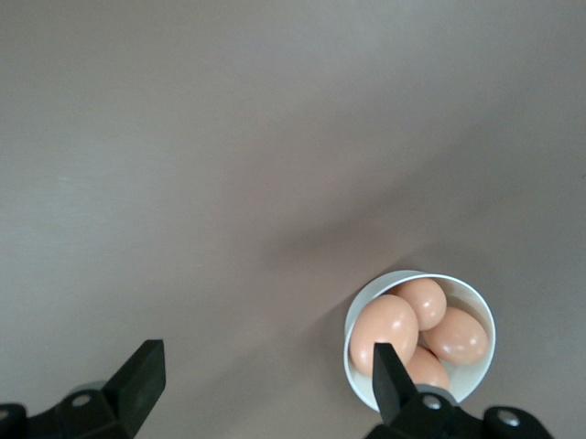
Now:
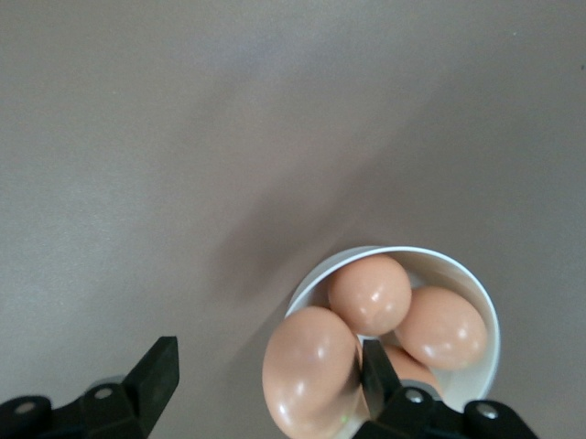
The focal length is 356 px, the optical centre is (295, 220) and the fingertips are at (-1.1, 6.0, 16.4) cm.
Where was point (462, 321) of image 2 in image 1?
[474, 333]
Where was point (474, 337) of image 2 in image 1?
[480, 346]
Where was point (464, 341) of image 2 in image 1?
[473, 347]
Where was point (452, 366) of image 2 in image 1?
[459, 361]
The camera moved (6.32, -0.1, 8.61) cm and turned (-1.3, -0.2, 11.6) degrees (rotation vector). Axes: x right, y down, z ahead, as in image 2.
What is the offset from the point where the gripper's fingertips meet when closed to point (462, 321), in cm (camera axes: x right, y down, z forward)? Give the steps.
Match in image 1: (474, 333)
Lens distortion: small
Without the rotation = (474, 333) rotated by (1.3, 0.2, -11.6) degrees = (493, 286)
Disparity in y = 286 − 321 = -35 px
Pixels from centre = 286 − 220 = 66 px
Depth = (focal length × move down − pixels from centre × move ahead) ÷ disparity = (356 × (-0.1) − 66 × 8.61) ÷ (-35) = (-35.6 − 568.26) ÷ (-35) = -603.86 ÷ (-35) = 17.3 cm
Right of the camera = (x − centre x) × depth ÷ focal length = (462 − 295) × 17.3 ÷ 356 = 8.1 cm
Down from the camera = (y − centre y) × depth ÷ focal length = (321 − 220) × 17.3 ÷ 356 = 4.9 cm
Offset = (right, down, depth) − fingertips = (8.1, 4.9, 17.3) − (-1.1, 6.0, 16.4) = (9.2, -1.1, 0.9) cm
Would the fingertips close on that exact spot? no
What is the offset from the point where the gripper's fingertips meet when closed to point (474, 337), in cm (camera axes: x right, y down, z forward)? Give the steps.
Match in image 1: (480, 346)
Lens distortion: small
Without the rotation = (480, 346) rotated by (1.3, 0.2, -11.6) degrees = (501, 298)
Disparity in y = 298 − 337 = -39 px
Pixels from centre = 298 − 220 = 78 px
Depth = (focal length × move down − pixels from centre × move ahead) ÷ disparity = (356 × (-0.1) − 78 × 8.61) ÷ (-39) = (-35.6 − 671.58) ÷ (-39) = -707.18 ÷ (-39) = 18.1 cm
Right of the camera ≈ 9.2 cm
Down from the camera ≈ 6.1 cm
Offset = (right, down, depth) − fingertips = (9.2, 6.1, 18.1) − (-1.1, 6.0, 16.4) = (10.3, 0.1, 1.7) cm
Would the fingertips close on that exact spot? no
